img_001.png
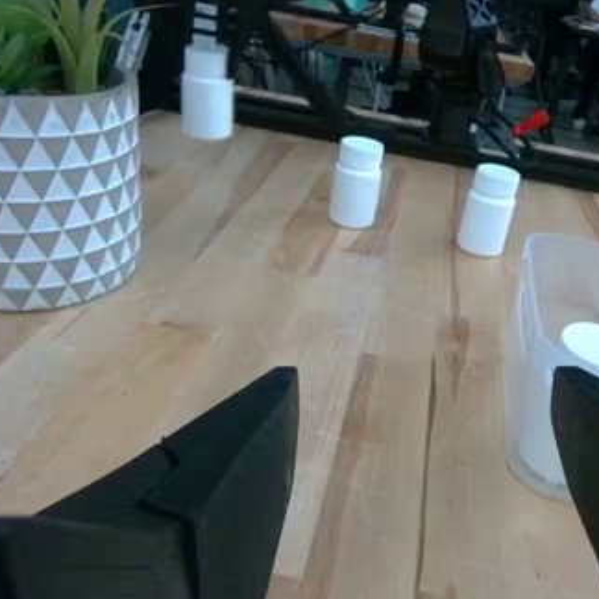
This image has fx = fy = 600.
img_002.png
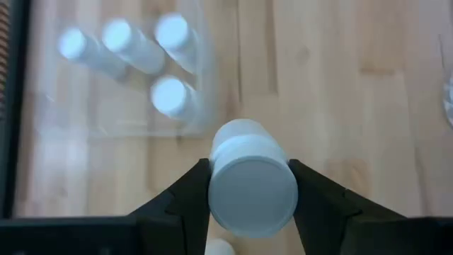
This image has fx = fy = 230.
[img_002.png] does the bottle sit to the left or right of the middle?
Left.
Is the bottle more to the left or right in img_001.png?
Right.
